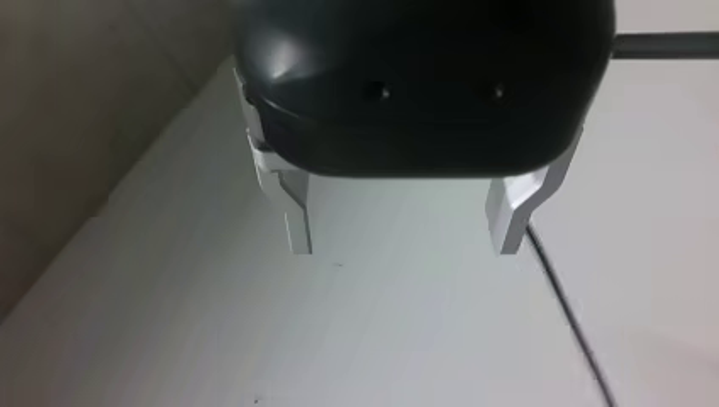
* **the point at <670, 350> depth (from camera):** 16 inches
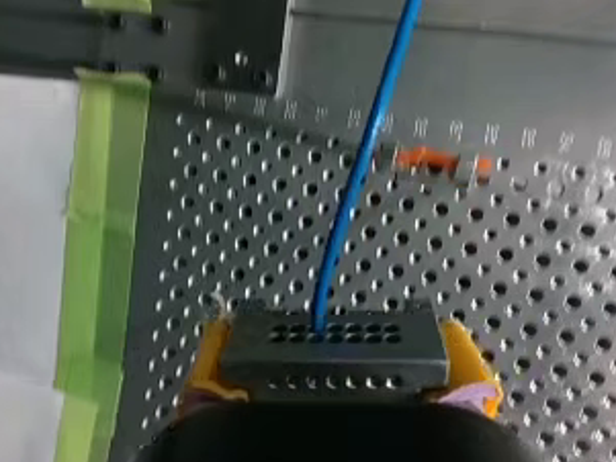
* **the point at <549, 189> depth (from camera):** 14 inches
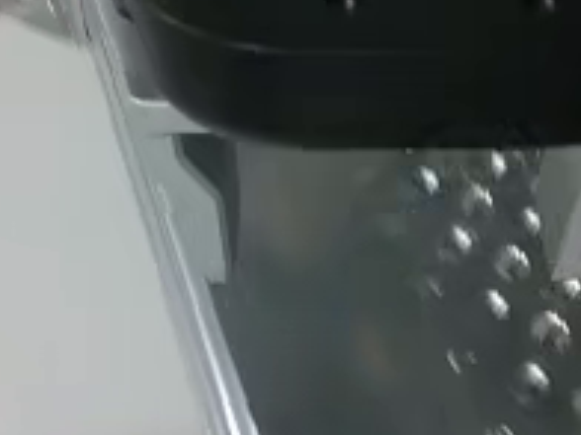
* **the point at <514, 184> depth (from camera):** 9 inches
